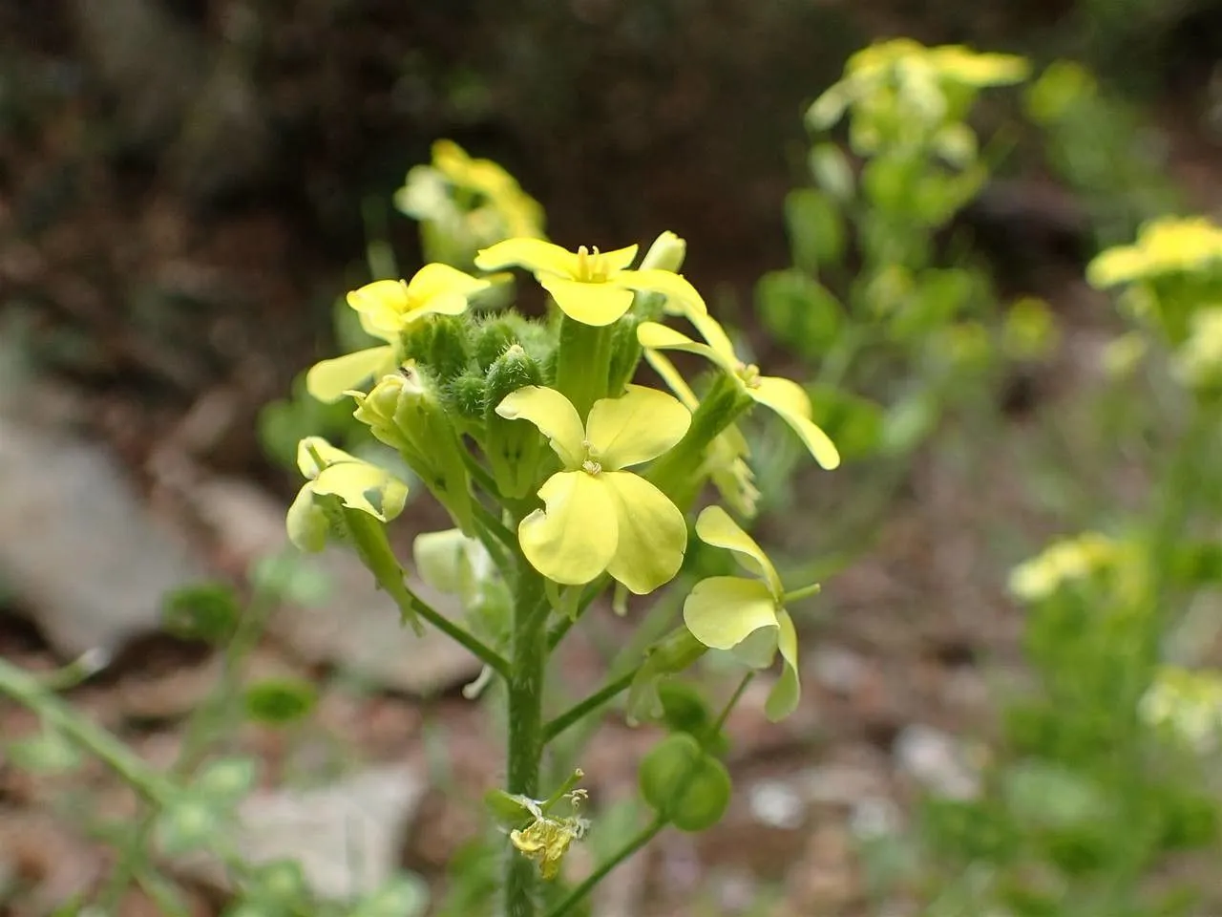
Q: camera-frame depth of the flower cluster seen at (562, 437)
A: 0.081 m.
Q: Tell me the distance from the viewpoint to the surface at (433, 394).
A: 0.085 m.
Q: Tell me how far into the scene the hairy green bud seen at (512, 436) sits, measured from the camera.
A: 0.085 m.
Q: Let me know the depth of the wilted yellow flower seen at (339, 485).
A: 0.082 m.
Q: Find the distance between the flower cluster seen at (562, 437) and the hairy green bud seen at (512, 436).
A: 0.006 m.
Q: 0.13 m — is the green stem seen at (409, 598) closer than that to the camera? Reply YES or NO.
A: YES.
